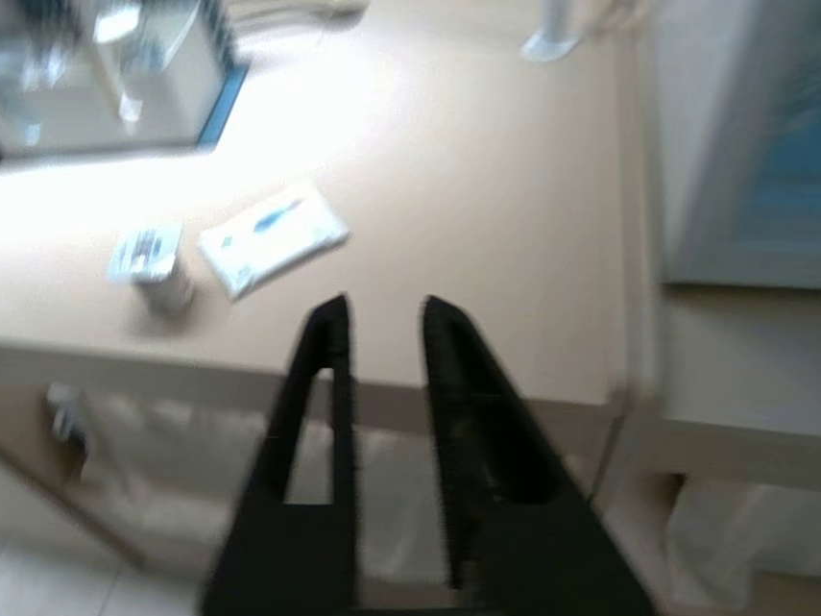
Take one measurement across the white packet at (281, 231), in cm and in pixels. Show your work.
Real size ≈ 12.9 cm
Opposite edges: (213, 268), (329, 207)
Size in the image = √((329 - 213)² + (268 - 207)²) = 131 px
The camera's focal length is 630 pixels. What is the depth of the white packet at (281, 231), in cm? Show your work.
Distance from the camera = focal length · real size / size in the image = 630 · 12.9 / 131 = 62.0 cm
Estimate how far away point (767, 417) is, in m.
0.419
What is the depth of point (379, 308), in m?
0.535
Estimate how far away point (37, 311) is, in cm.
61.9
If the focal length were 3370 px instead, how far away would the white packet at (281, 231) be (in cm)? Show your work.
Distance from the camera = focal length · real size / size in the image = 3370 · 12.9 / 131 = 331.9 cm
